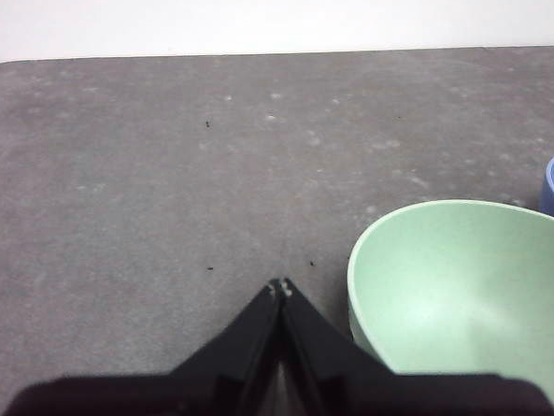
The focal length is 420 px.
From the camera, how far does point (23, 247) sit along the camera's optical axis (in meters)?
0.324

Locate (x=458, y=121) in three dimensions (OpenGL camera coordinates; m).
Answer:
(0.219, 0.104, -0.512)

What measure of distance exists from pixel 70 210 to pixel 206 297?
15.9cm

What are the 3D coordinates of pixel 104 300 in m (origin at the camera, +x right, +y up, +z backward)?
(-0.114, -0.061, -0.282)

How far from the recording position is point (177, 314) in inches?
10.75

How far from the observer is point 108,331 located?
26.3 cm

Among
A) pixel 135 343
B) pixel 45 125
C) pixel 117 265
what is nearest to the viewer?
pixel 135 343

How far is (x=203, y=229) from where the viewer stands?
0.342m

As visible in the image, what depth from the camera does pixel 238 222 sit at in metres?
0.350

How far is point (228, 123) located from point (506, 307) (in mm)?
356

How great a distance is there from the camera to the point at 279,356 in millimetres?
118

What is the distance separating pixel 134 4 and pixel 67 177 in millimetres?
381

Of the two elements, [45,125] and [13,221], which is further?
[45,125]

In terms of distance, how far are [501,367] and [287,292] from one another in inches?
6.89

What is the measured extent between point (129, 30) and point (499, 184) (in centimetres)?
58.4

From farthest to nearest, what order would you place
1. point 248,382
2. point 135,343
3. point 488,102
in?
point 488,102 → point 135,343 → point 248,382

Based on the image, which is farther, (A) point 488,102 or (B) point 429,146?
(A) point 488,102

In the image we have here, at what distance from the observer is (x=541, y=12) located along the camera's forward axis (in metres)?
0.753

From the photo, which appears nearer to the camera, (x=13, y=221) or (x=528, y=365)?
(x=528, y=365)

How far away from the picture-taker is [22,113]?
0.518m

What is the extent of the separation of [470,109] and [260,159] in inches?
11.66

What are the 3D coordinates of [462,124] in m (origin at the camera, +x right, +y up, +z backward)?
(0.222, 0.099, -0.507)

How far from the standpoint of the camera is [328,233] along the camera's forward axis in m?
0.339
